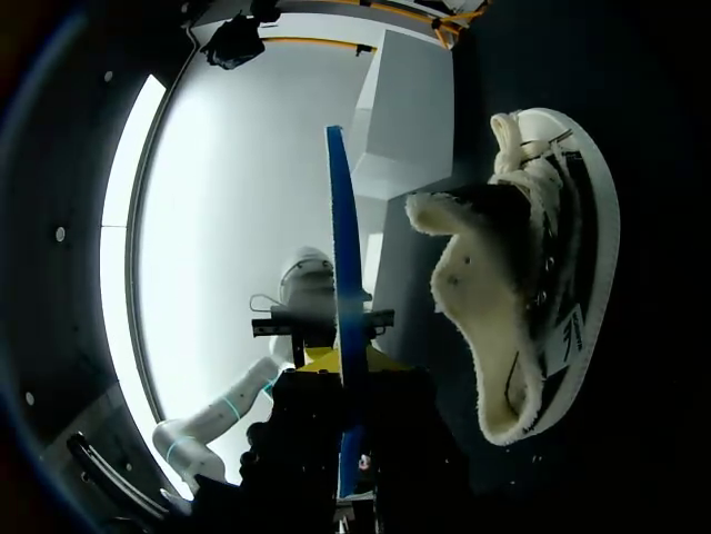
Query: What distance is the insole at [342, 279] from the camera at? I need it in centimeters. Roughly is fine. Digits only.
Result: 9
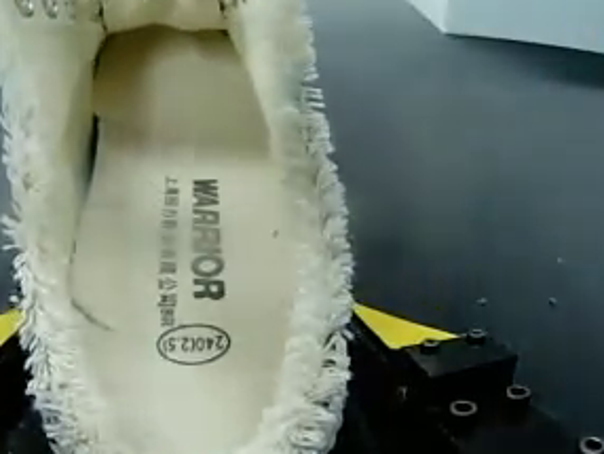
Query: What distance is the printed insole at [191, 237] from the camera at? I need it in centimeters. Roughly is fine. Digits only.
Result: 12
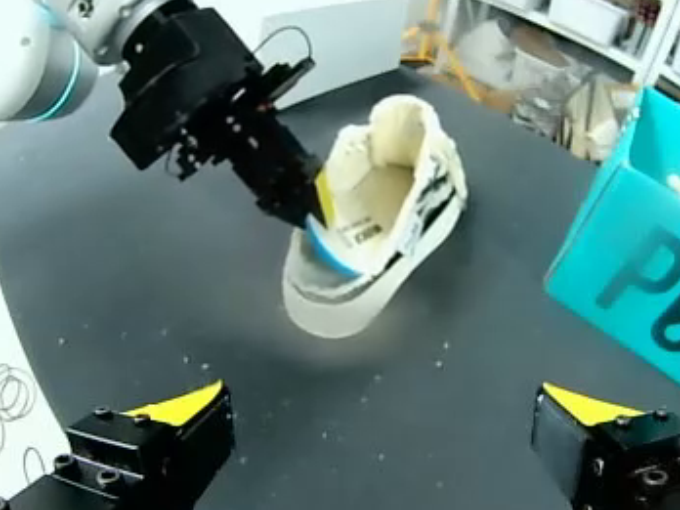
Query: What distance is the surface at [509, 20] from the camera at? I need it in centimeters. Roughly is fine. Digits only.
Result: 208
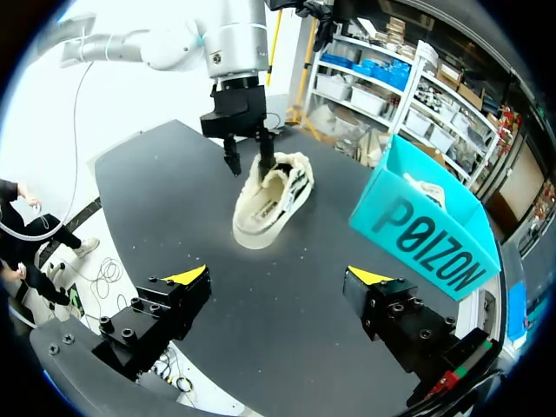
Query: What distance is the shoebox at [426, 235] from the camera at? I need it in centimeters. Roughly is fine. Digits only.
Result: 26
